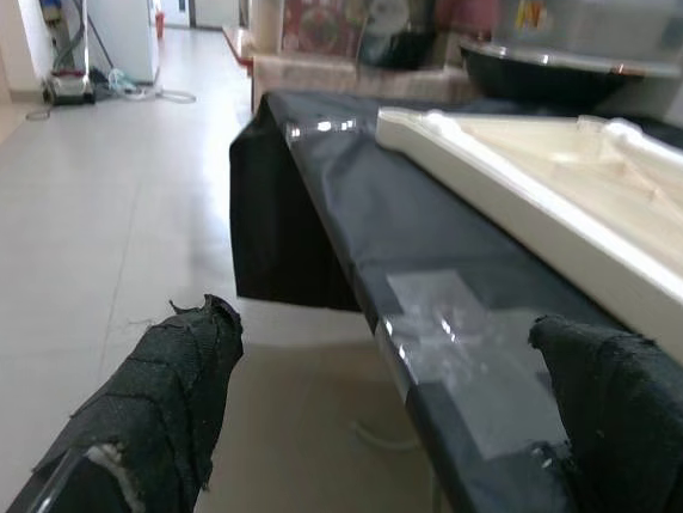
[request] please estimate depth for point (381, 20)
I need it in meters. Answer in JSON.
[reply] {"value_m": 1.059}
[request] Please identify which of point (426, 307) and point (189, 449) is nearest the camera. Answer in JSON.
[reply] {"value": "point (189, 449)"}
[request] Which is nearest the camera out of point (233, 42) and point (350, 140)? Answer in JSON.
[reply] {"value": "point (350, 140)"}
